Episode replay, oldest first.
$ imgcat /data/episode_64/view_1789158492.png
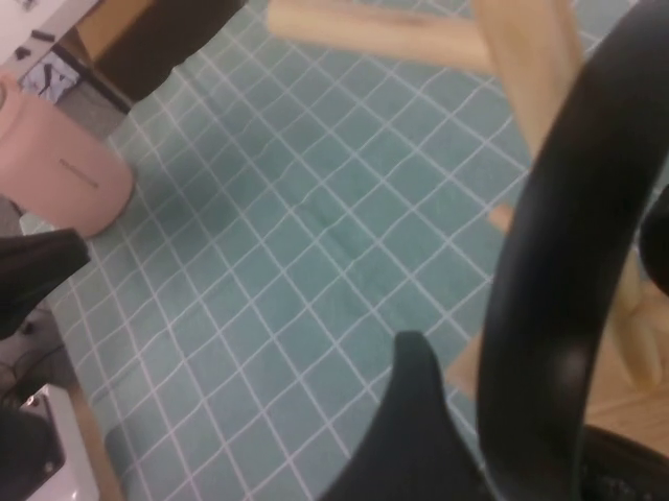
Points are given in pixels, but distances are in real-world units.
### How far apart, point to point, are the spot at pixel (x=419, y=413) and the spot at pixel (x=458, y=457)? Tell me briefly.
About 12 mm.

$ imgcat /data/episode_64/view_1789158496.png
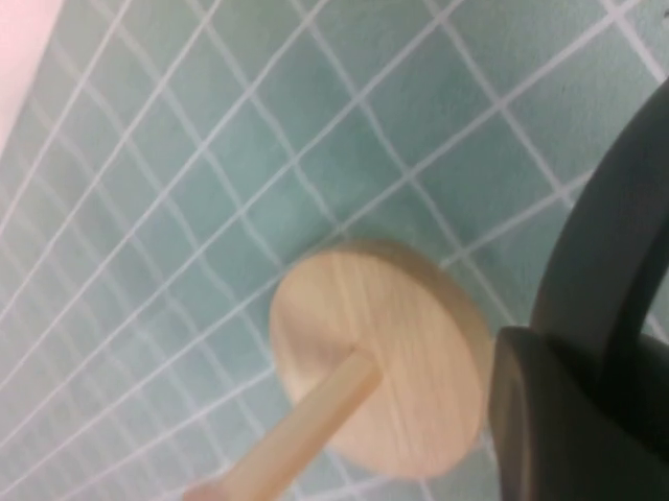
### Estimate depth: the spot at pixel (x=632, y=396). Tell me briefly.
Close to 102 mm.

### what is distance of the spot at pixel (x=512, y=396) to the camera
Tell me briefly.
Close to 105 mm.

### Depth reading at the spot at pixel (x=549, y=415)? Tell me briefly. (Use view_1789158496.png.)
Close to 82 mm.

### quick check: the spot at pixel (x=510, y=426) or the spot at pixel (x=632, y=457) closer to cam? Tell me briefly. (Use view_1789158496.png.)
Going with the spot at pixel (x=632, y=457).

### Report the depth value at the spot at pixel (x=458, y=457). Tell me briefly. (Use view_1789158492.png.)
Close to 72 mm.

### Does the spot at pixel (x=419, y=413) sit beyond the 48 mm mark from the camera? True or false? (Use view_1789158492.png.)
true

